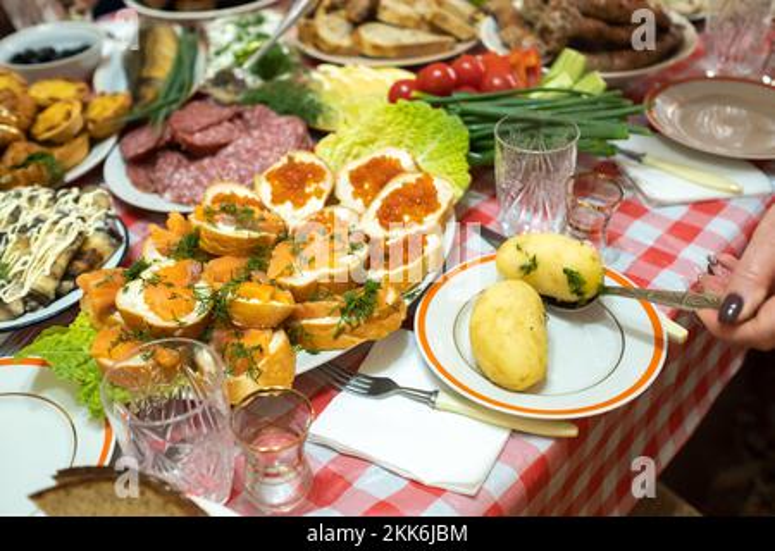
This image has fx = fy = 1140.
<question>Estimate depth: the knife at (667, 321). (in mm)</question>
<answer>Approximately 885mm.</answer>
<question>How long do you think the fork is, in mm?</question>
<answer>Approximately 203mm.</answer>
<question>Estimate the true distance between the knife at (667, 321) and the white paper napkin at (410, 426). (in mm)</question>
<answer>Approximately 222mm.</answer>
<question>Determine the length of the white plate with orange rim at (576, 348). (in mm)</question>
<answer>Approximately 190mm.</answer>
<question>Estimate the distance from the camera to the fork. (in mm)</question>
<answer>Approximately 834mm.</answer>
